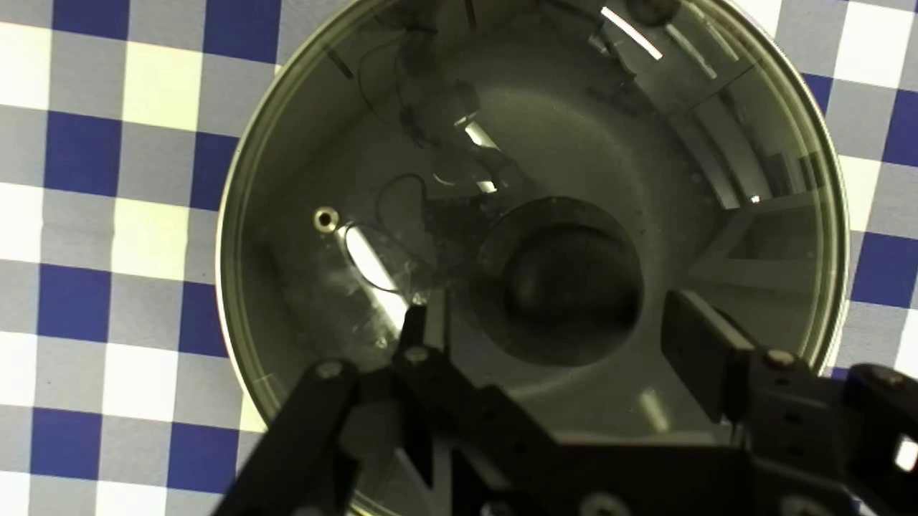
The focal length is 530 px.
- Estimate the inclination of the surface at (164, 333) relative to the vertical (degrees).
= 90
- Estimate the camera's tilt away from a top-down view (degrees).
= 8
